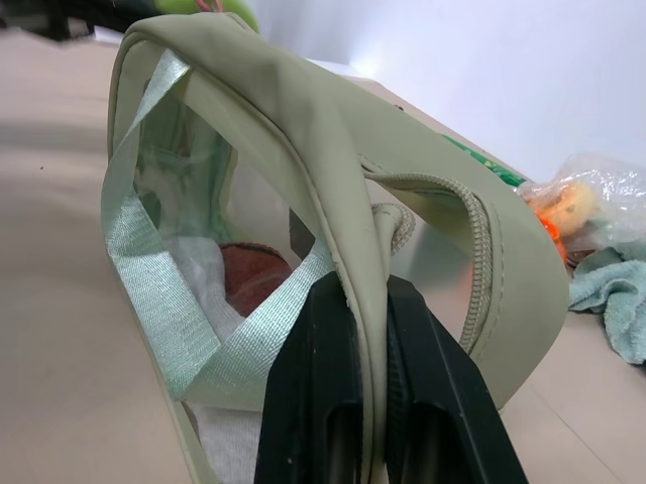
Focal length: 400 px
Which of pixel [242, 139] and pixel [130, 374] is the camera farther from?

pixel [130, 374]

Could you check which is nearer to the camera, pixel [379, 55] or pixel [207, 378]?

pixel [207, 378]

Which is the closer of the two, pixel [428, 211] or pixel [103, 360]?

pixel [428, 211]

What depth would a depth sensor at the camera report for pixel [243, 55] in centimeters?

approximately 12.5cm

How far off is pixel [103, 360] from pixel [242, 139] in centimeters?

approximately 14.7cm

